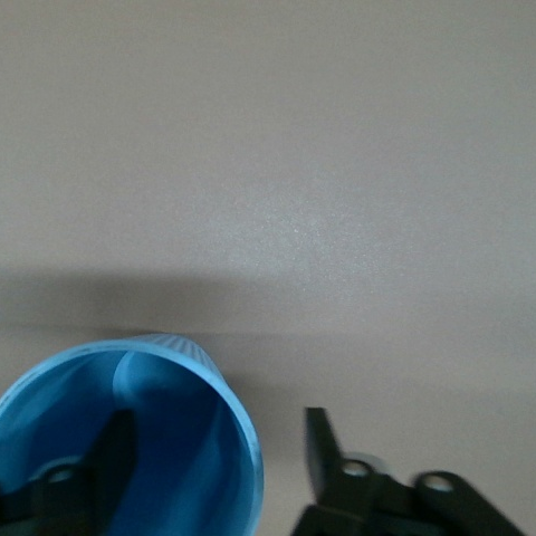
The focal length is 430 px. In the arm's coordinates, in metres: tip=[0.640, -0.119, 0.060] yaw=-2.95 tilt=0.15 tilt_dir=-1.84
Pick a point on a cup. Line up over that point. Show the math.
Cup: pixel (191, 408)
Spot straight below the gripper: (219, 390)
Gap right in the picture ≈ -0.014 m
Gap up in the picture ≈ -0.009 m
Picture right, in the arm's axes = (cos(yaw), sin(yaw)) = (cos(-2.95), sin(-2.95)) = (-0.982, -0.190)
Picture up, in the arm's axes = (-sin(yaw), cos(yaw)) = (0.190, -0.982)
Move = gap right × picture right + gap up × picture up = -0.014 × (-0.982, -0.190) + (-0.009) × (0.190, -0.982) = (0.012, 0.011) m
Goal = tip + move = (0.640, -0.119) + (0.012, 0.011) = (0.652, -0.108) m
Length of the move = √(0.012² + 0.011²) = 0.016 m
Lined up before the move (within 0.02 m)? 0.016 < 0.02, so yes
